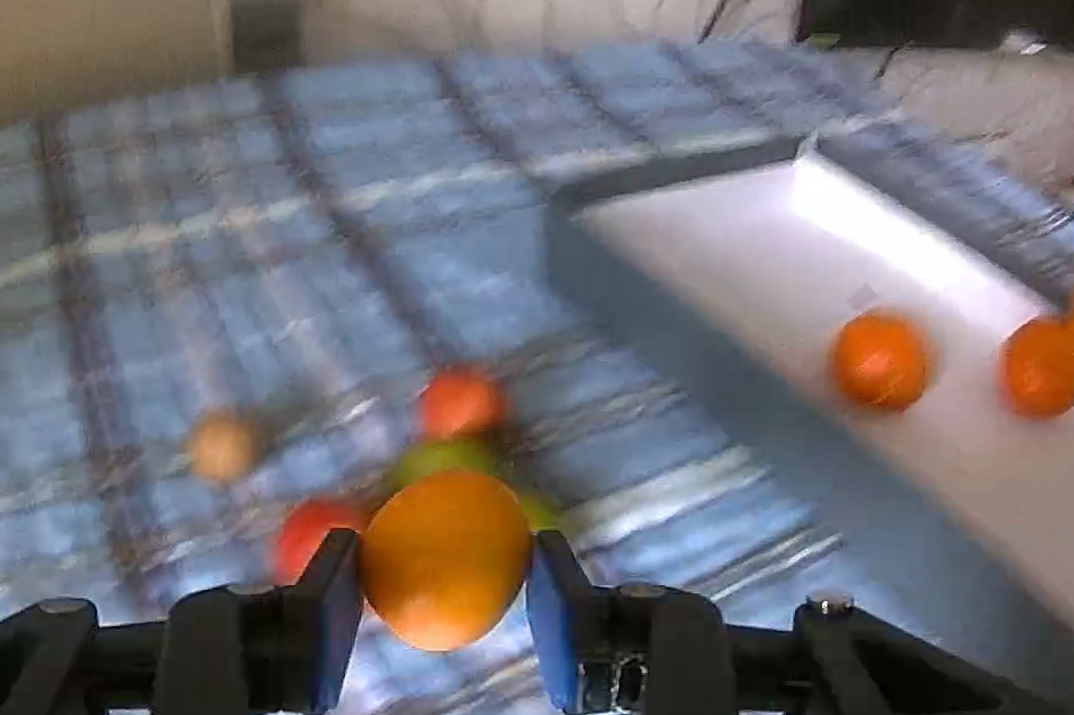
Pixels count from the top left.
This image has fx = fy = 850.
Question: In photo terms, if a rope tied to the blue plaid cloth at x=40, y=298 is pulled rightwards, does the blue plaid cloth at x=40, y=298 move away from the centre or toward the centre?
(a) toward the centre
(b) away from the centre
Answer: (a)

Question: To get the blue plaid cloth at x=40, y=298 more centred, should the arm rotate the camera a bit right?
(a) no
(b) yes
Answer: (a)

